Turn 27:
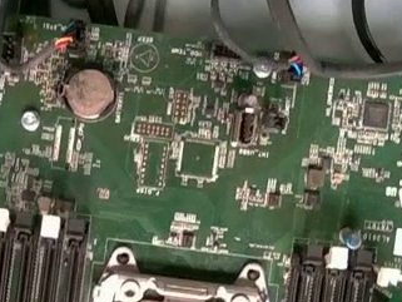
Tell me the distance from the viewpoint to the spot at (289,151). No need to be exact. 22 cm
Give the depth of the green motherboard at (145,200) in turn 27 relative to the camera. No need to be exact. 21 cm
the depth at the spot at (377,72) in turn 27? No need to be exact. 21 cm
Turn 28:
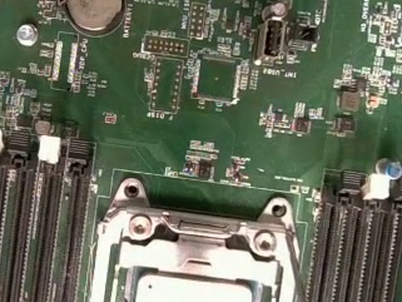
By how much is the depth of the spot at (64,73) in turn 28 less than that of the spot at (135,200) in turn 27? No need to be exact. 3 cm
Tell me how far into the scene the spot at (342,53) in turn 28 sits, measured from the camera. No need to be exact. 19 cm
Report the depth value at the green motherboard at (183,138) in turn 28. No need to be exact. 19 cm
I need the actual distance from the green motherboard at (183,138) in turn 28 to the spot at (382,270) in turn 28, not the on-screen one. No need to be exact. 9 cm
